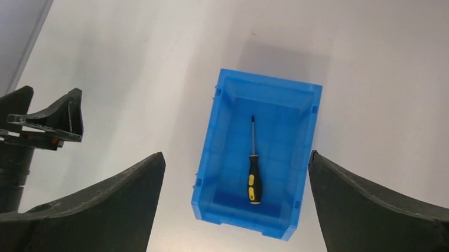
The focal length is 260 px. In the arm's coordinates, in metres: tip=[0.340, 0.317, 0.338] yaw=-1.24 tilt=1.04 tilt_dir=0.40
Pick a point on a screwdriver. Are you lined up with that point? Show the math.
Screwdriver: at (254, 174)
Going straight down, the gripper lands at: (257, 164)
Offset right in the picture ≈ -0.005 m
Offset up in the picture ≈ -0.018 m
Picture right, in the arm's axes = (cos(yaw), sin(yaw)) = (cos(-1.24), sin(-1.24)) = (0.325, -0.946)
Picture up, in the arm's axes = (-sin(yaw), cos(yaw)) = (0.946, 0.325)
Move = offset right × picture right + offset up × picture up = -0.005 × (0.325, -0.946) + (-0.018) × (0.946, 0.325) = (-0.019, -0.001) m
Goal = tip + move = (0.340, 0.317) + (-0.019, -0.001) = (0.321, 0.316) m
Distance to move = √((-0.019)² + (-0.001)²) = 0.019 m
Lined up (within 0.02 m)? 0.019 < 0.02, so yes
